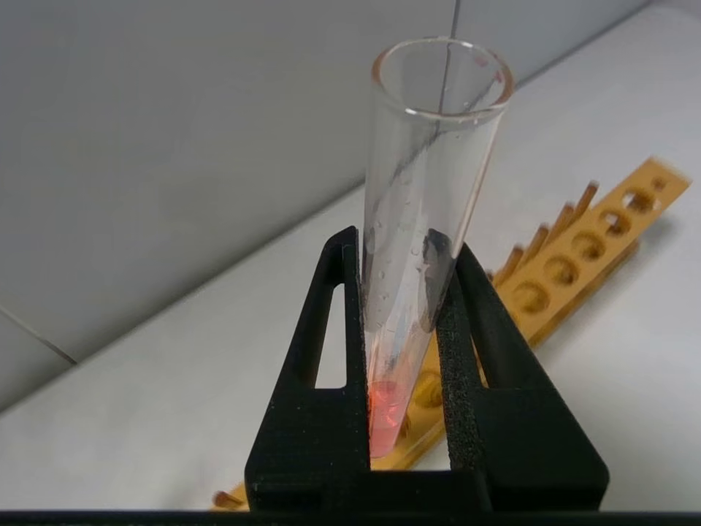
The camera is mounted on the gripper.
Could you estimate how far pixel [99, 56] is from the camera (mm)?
241 millimetres

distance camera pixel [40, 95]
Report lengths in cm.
23.6 centimetres

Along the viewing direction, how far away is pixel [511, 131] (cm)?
49.8 centimetres

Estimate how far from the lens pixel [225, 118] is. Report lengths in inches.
12.4 inches

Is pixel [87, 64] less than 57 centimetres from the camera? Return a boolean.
true

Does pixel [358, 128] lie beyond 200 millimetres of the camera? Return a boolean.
true

